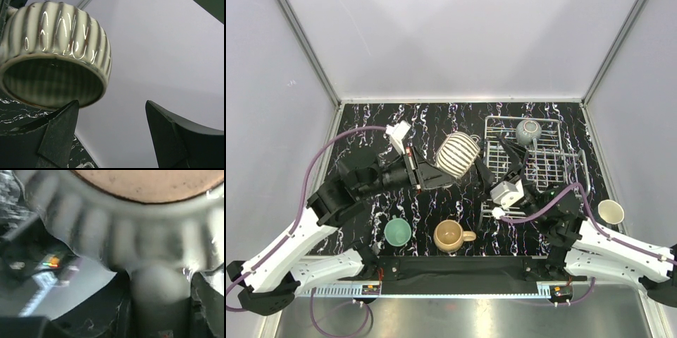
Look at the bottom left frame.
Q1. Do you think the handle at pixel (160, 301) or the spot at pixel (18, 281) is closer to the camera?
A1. The closer one is the handle at pixel (160, 301).

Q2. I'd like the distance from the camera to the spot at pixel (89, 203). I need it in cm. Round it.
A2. I'd estimate 9 centimetres.

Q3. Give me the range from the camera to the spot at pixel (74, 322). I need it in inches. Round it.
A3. The spot at pixel (74, 322) sits about 3 inches away.

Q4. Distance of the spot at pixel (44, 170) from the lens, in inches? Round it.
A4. Depth: 4 inches.

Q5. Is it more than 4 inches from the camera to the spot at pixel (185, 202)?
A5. No

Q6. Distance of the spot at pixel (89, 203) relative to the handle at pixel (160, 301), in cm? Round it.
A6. Best guess: 4 centimetres.

